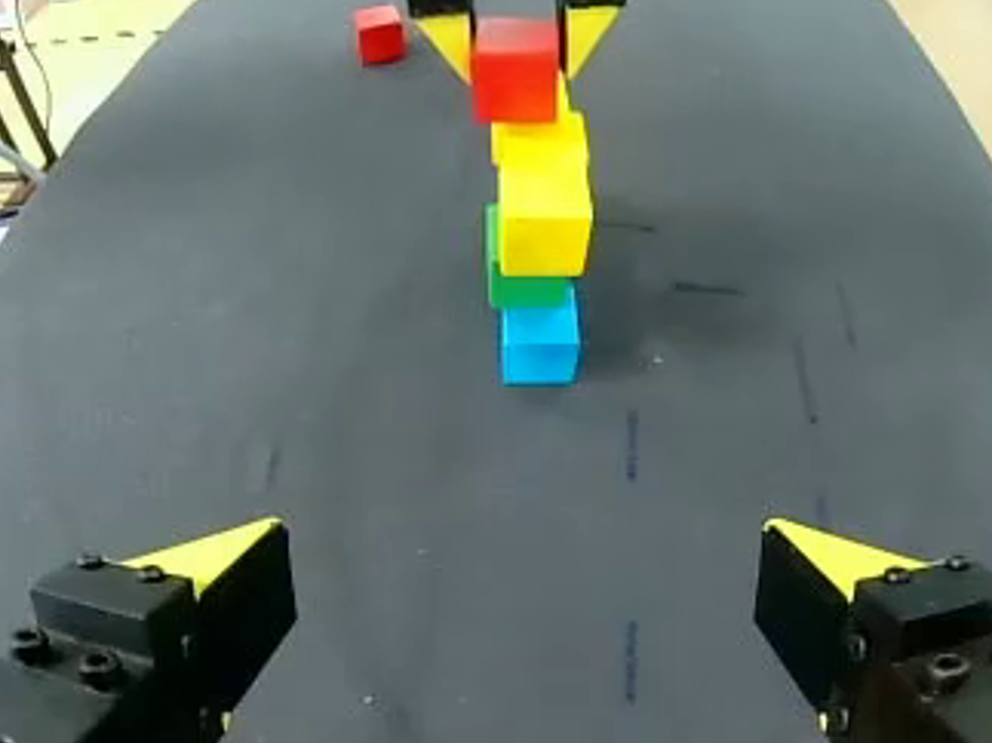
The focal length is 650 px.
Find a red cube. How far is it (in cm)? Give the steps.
Location: (517, 50)
Endpoints: (471, 70), (557, 70)
Size in pixels = 557 − 471 = 86 px
Real size ≈ 3.0 cm
Depth = focal length × real size ÷ size in pixels = 650 × 3.0 ÷ 86 = 22.7 cm
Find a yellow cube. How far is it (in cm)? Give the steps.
Location: (545, 210)
Endpoints: (545, 158), (545, 274)
Size in pixels = 274 − 158 = 116 px
Real size ≈ 4.1 cm
Depth = focal length × real size ÷ size in pixels = 650 × 4.1 ÷ 116 = 23.0 cm
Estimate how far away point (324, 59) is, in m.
0.42
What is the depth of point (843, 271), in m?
0.33
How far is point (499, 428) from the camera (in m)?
0.26
